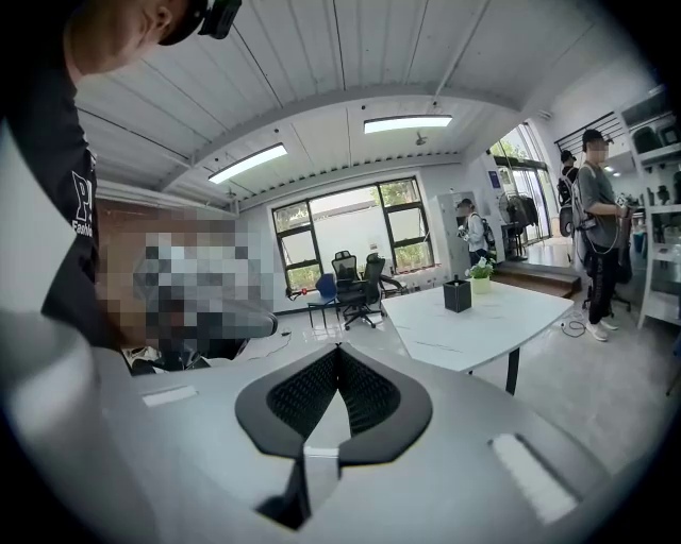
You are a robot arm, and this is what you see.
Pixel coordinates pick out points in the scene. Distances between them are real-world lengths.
Query: How much distance lies between the spot at [243, 182] and the spot at [302, 340], point to point?
Result: Around 10.1 feet
Query: Estimate the camera's range to the spot at [302, 340].
Result: Around 7.2 feet
Query: Which has the larger depth value, the spot at [441, 176] or the spot at [229, 327]?
Result: The spot at [441, 176]
Query: How far back from the lens is the spot at [442, 304]?
Result: Around 2.3 feet
Query: Order the spot at [243, 182] and the spot at [308, 138] by distance to the camera: which is closest?
Result: The spot at [308, 138]
